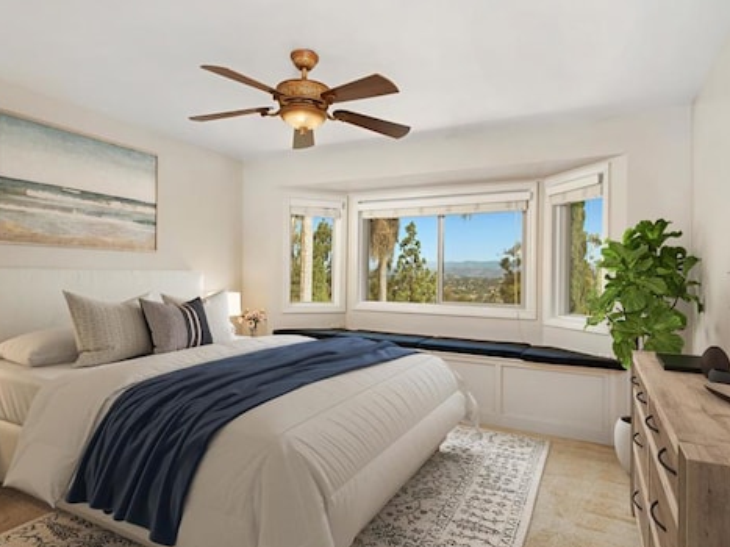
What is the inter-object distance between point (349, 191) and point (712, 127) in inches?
135

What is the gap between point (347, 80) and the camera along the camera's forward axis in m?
3.03

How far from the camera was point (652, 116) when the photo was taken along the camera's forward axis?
3.54 m

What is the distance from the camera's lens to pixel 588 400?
375 cm

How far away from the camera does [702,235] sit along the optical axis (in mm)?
3115

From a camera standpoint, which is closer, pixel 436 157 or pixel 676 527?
pixel 676 527

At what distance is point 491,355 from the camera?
13.6ft

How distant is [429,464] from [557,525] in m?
0.90

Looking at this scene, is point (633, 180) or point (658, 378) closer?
point (658, 378)

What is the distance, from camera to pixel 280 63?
281cm

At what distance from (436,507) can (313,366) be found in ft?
3.35

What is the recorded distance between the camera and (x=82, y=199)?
367cm

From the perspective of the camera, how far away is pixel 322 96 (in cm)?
251

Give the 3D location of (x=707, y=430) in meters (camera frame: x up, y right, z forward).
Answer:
(-0.41, 0.91, 1.28)

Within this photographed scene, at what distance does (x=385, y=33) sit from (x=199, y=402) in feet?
6.73

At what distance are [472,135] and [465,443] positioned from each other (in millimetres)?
2612

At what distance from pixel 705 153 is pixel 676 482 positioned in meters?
2.56

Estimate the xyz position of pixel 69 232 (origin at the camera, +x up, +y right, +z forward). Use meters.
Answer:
(0.33, -2.29, 3.60)

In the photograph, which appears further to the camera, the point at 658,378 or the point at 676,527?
the point at 658,378

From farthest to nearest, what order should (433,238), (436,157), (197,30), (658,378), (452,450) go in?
(433,238) > (436,157) > (452,450) > (197,30) > (658,378)

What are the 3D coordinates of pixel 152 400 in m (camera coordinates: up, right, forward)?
(-0.57, -0.96, 2.12)

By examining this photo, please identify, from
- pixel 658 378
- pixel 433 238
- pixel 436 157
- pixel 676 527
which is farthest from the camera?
pixel 433 238

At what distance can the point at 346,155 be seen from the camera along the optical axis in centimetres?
482
